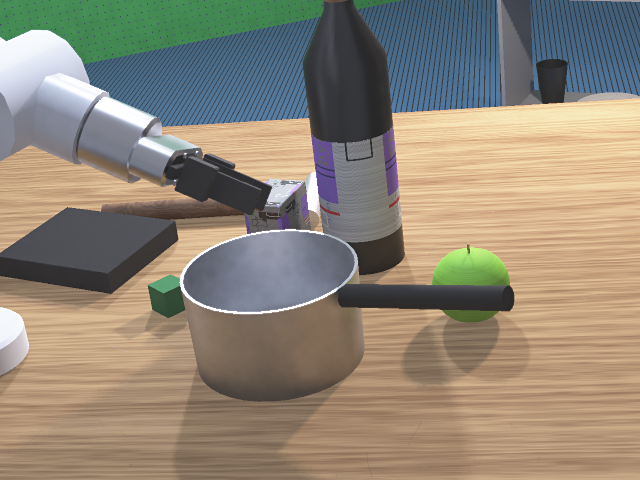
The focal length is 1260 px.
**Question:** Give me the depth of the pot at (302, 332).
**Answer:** Looks like 113 centimeters.

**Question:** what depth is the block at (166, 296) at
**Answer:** Its depth is about 131 centimeters.

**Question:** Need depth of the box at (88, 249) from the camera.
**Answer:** Maybe 144 centimeters.

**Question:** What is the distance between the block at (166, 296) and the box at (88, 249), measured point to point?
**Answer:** I get 17 centimeters.

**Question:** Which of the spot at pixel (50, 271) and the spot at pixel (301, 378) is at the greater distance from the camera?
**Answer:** The spot at pixel (50, 271) is the farther one.

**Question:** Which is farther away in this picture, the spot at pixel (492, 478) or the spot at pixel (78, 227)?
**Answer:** The spot at pixel (78, 227) sits farther back.

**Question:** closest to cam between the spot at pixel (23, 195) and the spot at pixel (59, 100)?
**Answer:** Going with the spot at pixel (59, 100).

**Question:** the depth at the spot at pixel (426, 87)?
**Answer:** It's 412 centimeters away.

